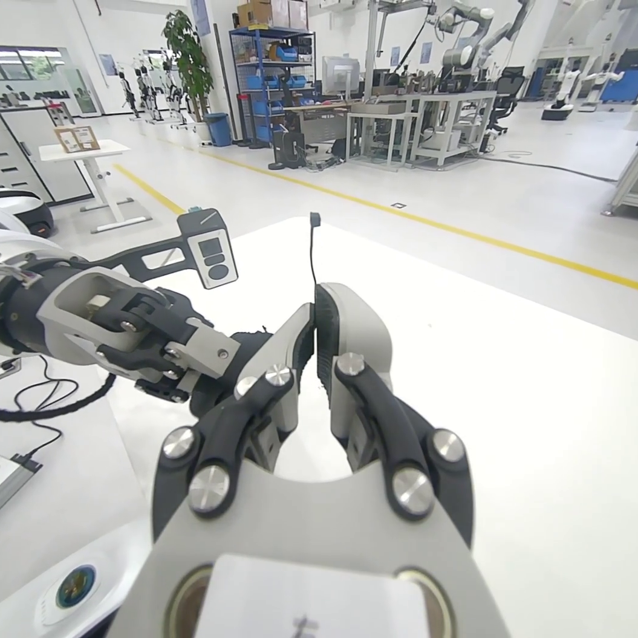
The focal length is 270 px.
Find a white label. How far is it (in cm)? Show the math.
Location: (253, 597)
Opposite edges: (206, 596), (423, 596)
Apparent span = 423 − 206 = 217 px
Physical span ≈ 3.6 cm
Distance = focal length × physical span ÷ apparent span = 270 × 3.6 ÷ 217 = 4.5 cm
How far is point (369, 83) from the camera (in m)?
3.836
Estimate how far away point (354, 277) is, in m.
0.540
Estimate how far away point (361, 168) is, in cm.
371.3
